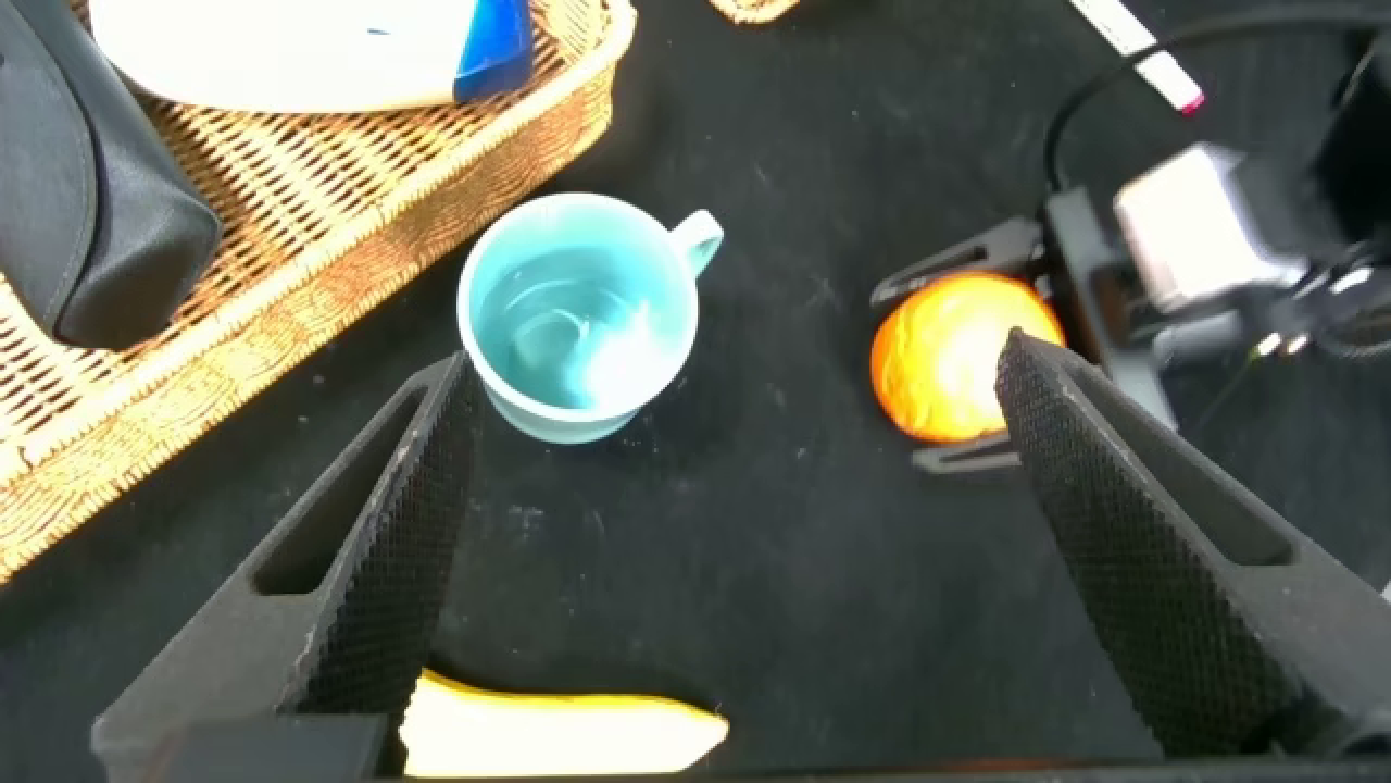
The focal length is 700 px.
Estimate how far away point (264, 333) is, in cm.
25.8
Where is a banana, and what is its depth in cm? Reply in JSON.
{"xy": [481, 731], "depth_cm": 25.7}
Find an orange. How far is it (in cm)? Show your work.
Location: (940, 340)
Edges: (905, 431), (1010, 279)
Size in pixels = √((1010 - 905)² + (431 - 279)²) = 185 px
Real size ≈ 7.6 cm
Depth = focal length × real size / size in pixels = 700 × 7.6 / 185 = 28.8 cm
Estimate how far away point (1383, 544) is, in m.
0.402
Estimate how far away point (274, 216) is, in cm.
30.2
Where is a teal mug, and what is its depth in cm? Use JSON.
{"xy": [577, 286], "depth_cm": 30.1}
